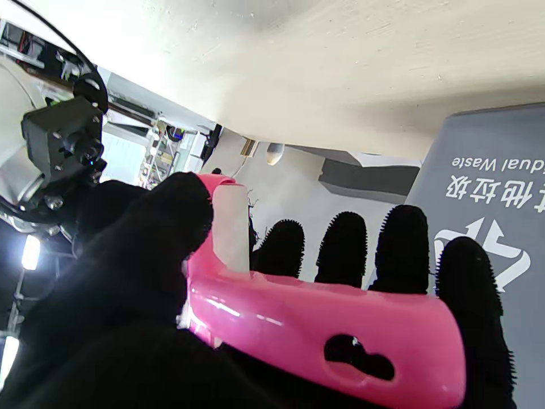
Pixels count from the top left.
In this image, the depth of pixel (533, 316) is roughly eighteen centimetres.
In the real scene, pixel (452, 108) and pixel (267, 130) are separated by forty-nine centimetres, point to point.
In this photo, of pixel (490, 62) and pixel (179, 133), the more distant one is pixel (179, 133).
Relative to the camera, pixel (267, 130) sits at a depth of seventy-four centimetres.
